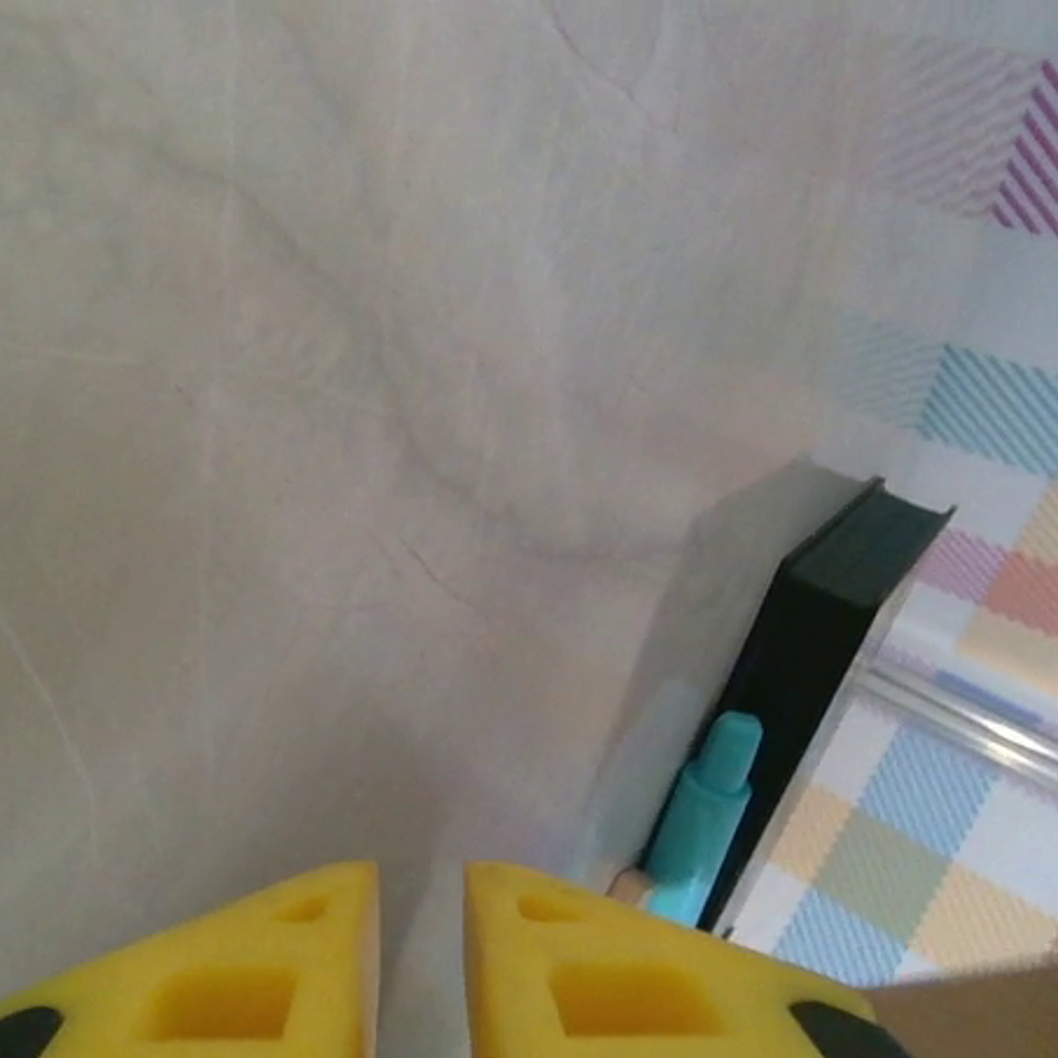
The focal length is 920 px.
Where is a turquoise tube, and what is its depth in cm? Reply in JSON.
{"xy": [694, 834], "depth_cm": 42.7}
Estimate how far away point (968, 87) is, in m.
0.287
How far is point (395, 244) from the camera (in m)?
0.107
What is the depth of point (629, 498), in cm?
20.8
